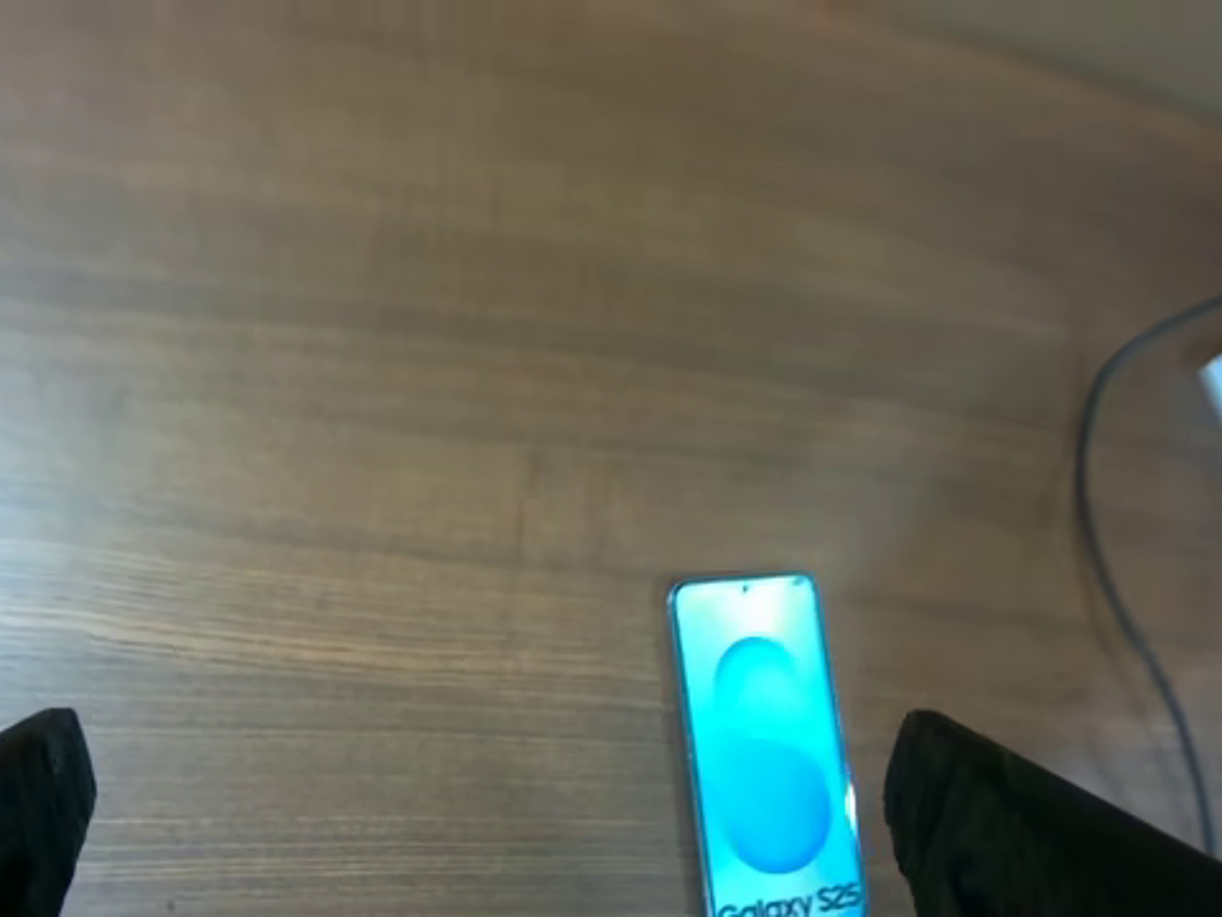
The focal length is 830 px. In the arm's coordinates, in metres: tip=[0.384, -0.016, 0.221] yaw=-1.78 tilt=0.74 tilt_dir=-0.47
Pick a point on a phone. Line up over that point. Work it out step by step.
Phone: pixel (770, 750)
Spot straight below the gripper: (357, 697)
Gap right in the image ≈ 0.170 m
Gap up in the image ≈ -0.021 m
Image right, in the arm's axes = (cos(yaw), sin(yaw)) = (cos(-1.78), sin(-1.78)) = (-0.208, -0.978)
Image up, in the arm's axes = (-sin(yaw), cos(yaw)) = (0.978, -0.208)
Move = gap right × image right + gap up × image up = 0.170 × (-0.208, -0.978) + (-0.021) × (0.978, -0.208) = (-0.056, -0.162) m
Target = tip + move = (0.384, -0.016) + (-0.056, -0.162) = (0.328, -0.178) m
Distance to move = √((-0.056)² + (-0.162)²) = 0.171 m
Lined up before the move (within 0.02 m)? 0.171 ≥ 0.02, so no
